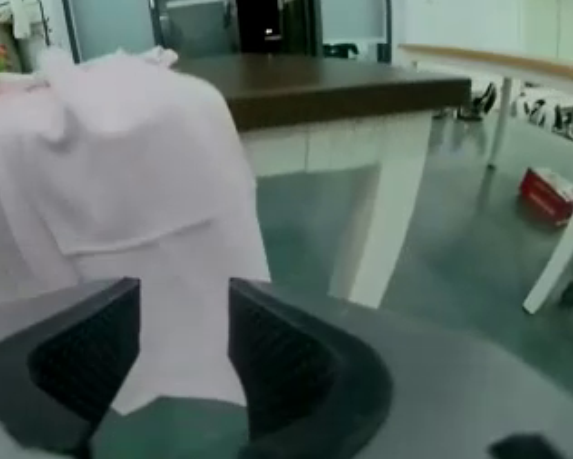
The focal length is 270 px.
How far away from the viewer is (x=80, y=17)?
5.243ft

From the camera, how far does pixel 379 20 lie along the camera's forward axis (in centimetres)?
265.0

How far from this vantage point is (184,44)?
83.80 inches

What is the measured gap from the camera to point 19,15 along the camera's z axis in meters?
1.01

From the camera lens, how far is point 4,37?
3.295 feet

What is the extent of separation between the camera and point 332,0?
2374 millimetres

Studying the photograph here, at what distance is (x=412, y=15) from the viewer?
2402 millimetres

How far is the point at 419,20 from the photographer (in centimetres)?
245.8

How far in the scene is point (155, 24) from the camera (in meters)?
1.86
